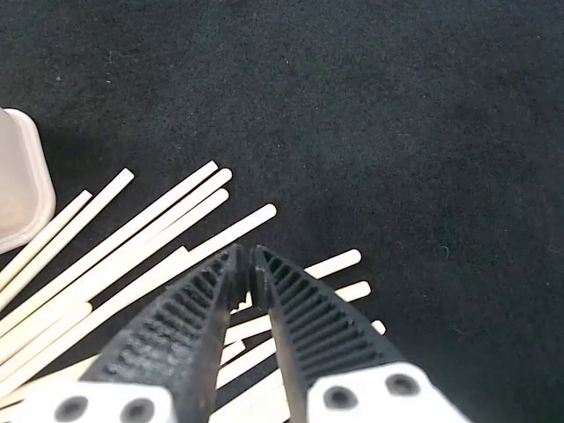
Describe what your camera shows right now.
Two dark ribbed gripper fingers with white mounts reach over a scattering of thin pale sticks on a black surface, with part of a pale, translucent-looking object at the left edge.
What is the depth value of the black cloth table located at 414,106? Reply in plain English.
The camera's distance to the black cloth table located at 414,106 comes out to 18.5 cm.
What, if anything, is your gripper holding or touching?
The gripper's fingers are over some thin pale sticks, but it isn't clear whether they are touching or holding any.
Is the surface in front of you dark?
Yes, it's dark.
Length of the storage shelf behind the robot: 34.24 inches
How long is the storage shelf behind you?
34.24 inches
